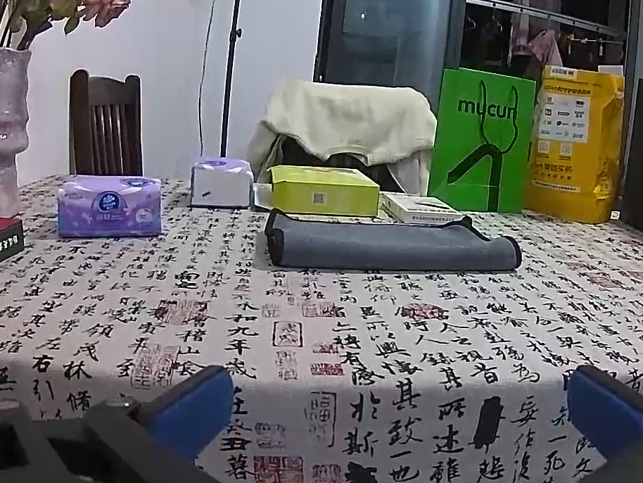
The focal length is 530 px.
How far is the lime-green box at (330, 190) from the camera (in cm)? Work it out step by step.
True size ≈ 16.8 cm
Edges: (272, 188), (379, 193)
Size in pixels = √((379 - 272)² + (193 - 188)²) = 107 px
Depth = focal length · true size / size in pixels = 530 · 16.8 / 107 = 83.2 cm
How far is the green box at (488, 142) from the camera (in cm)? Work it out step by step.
True size ≈ 18.7 cm
Edges: (436, 136), (530, 148)
Size in pixels = √((530 - 436)² + (148 - 136)²) = 95 px
Depth = focal length · true size / size in pixels = 530 · 18.7 / 95 = 104.3 cm
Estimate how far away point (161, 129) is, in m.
1.721
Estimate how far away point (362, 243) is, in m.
0.567
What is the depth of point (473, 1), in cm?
298.8
